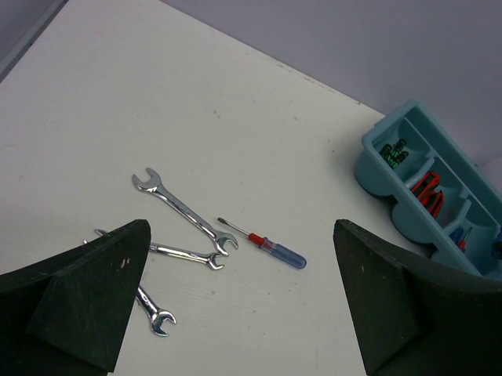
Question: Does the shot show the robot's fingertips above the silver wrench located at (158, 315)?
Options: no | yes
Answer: yes

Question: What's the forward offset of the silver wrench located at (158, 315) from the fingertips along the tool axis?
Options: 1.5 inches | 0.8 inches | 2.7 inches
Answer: 1.5 inches

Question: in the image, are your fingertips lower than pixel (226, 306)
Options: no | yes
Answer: no

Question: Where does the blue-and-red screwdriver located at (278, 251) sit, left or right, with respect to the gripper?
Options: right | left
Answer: right

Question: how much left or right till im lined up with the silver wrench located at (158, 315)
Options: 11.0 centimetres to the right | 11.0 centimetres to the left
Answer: 11.0 centimetres to the left

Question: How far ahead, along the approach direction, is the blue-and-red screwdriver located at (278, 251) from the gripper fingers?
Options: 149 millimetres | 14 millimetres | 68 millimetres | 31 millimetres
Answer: 149 millimetres

